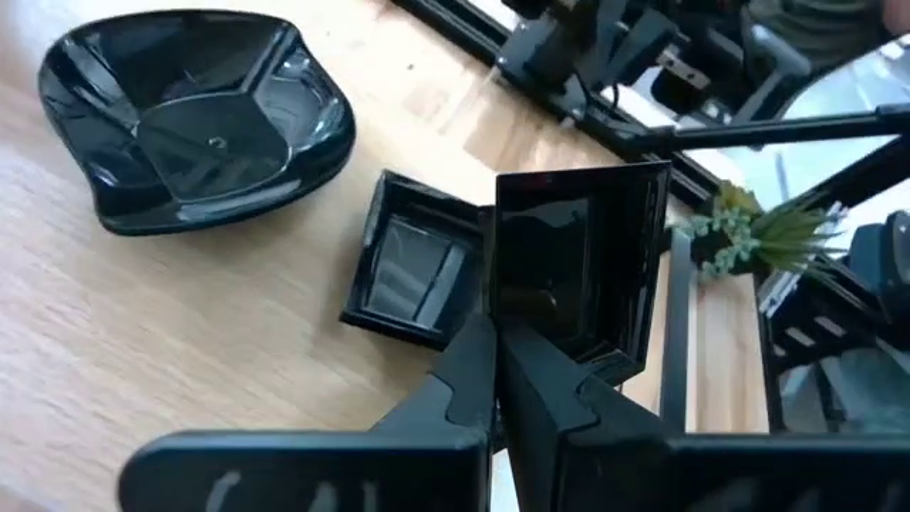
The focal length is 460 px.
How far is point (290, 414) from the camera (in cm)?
14.1
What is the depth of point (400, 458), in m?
0.03
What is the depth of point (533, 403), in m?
0.07
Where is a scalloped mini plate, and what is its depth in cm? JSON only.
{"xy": [192, 121], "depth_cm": 16.9}
